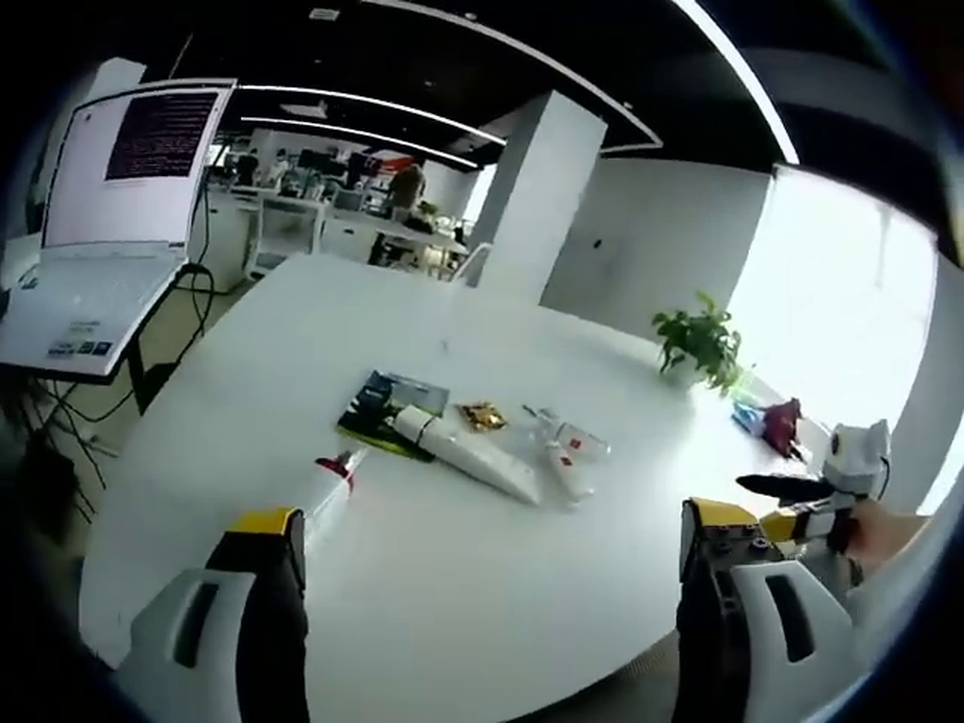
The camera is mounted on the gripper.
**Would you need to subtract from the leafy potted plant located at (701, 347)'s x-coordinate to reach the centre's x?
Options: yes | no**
yes

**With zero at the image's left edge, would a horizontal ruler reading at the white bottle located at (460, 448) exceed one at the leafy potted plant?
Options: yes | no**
no

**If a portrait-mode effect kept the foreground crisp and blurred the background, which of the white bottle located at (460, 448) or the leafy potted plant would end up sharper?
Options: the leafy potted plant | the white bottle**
the white bottle

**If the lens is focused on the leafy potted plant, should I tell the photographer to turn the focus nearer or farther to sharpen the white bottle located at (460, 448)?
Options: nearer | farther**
nearer

